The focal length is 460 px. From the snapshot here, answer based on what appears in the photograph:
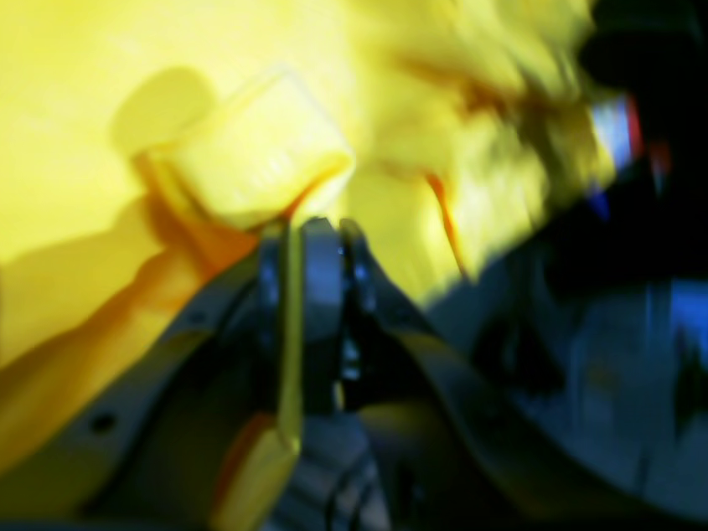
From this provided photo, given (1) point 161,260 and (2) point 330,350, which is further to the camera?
(1) point 161,260

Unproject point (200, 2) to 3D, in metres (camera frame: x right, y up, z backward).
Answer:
(-0.049, 0.083, -0.141)

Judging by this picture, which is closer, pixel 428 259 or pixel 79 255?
pixel 79 255

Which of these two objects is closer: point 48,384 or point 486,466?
point 486,466

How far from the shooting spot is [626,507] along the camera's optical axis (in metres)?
0.054

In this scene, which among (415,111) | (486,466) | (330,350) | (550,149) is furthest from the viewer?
(550,149)

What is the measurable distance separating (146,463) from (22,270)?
3.30 inches

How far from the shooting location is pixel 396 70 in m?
0.213

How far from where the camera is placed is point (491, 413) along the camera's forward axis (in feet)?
0.217

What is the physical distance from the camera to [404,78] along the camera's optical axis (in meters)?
0.217

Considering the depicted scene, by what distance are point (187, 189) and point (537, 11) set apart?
0.283 metres

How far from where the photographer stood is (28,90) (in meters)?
0.108

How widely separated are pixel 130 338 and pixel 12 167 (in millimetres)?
56

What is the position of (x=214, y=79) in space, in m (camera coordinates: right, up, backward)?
(-0.046, 0.061, -0.147)

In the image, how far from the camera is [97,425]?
0.198ft

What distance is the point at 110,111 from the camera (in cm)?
12.3

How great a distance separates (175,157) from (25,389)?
7.6 centimetres

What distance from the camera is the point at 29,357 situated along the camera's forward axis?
0.373 feet

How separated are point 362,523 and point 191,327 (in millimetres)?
151

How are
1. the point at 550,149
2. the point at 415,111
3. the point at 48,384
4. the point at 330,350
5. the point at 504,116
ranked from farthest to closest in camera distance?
the point at 550,149 > the point at 504,116 > the point at 415,111 > the point at 48,384 > the point at 330,350

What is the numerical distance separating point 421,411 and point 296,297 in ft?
0.122

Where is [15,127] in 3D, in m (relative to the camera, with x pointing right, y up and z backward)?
(-0.085, 0.035, -0.107)

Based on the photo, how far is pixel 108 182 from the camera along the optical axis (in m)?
0.125
